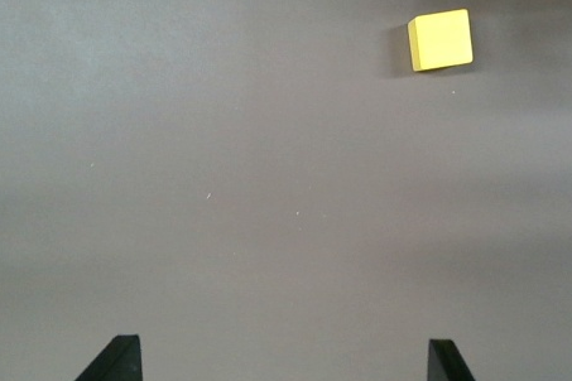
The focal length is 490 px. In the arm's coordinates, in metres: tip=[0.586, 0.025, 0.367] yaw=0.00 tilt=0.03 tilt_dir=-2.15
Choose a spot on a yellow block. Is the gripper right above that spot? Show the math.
Yellow block: at (440, 35)
Spot straight below the gripper: (313, 180)
Gap right in the image ≈ 0.122 m
Gap up in the image ≈ 0.145 m
Image right, in the arm's axes = (cos(yaw), sin(yaw)) = (cos(0.00), sin(0.00)) = (1.000, 0.000)
Image up, in the arm's axes = (-sin(yaw), cos(yaw)) = (0.000, 1.000)
Move = gap right × image right + gap up × image up = 0.122 × (1.000, 0.000) + 0.145 × (0.000, 1.000) = (0.122, 0.145) m
Target = tip + move = (0.586, 0.025) + (0.122, 0.145) = (0.708, 0.170) m
Distance to move = √(0.122² + 0.145²) = 0.189 m
Lined up (within 0.02 m)? 0.189 ≥ 0.02, so no
